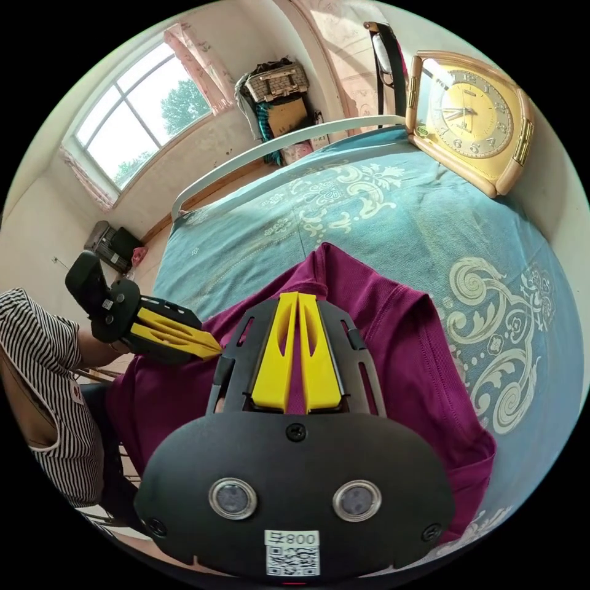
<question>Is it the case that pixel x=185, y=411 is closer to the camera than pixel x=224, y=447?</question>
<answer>No.</answer>
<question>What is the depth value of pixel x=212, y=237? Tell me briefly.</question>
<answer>Estimated at 41.3 cm.</answer>
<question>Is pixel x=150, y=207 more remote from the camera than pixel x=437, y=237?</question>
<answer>Yes.</answer>
